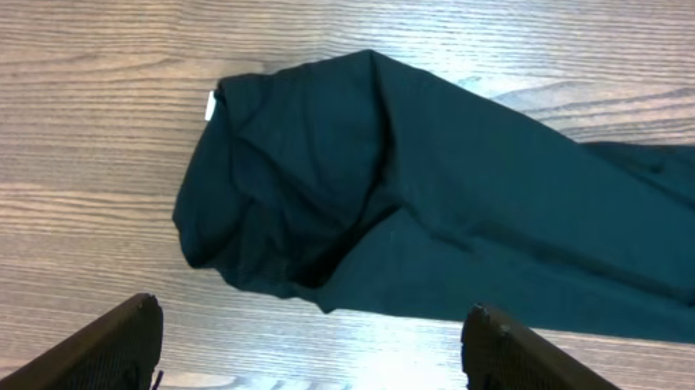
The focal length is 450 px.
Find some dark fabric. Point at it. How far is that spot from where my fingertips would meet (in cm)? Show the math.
Where the fingertips would meet: at (311, 318), depth: about 9.5 cm
Dark fabric: at (385, 199), depth: about 37.2 cm
Ahead = object depth - fingertip depth = 37.2 - 9.5 = 27.7 cm
Right of the fingertips: about 5.9 cm
Down from the fingertips: about -0.2 cm
Total distance = sqrt(ahead^2 + right^2 + down^2) = sqrt(27.7^2 + 5.9^2 + (-0.2)^2) = 28.3 cm
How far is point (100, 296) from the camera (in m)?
0.403
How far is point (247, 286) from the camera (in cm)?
38.7
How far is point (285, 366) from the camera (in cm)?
40.2
